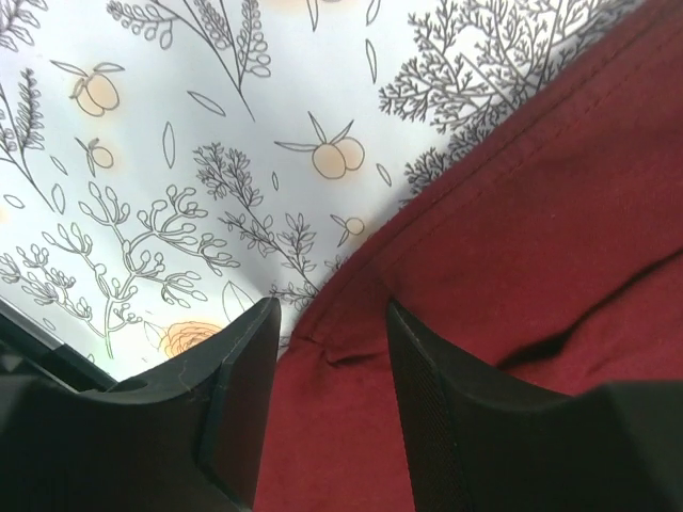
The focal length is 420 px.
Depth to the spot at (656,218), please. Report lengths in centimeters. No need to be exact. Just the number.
11
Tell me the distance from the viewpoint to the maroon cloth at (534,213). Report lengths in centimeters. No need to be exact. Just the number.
12
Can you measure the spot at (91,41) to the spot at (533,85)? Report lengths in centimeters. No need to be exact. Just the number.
11
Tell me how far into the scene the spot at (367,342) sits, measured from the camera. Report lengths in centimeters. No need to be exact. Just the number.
15
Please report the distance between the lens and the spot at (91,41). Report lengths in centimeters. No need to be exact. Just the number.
11
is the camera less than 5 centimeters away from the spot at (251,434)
no
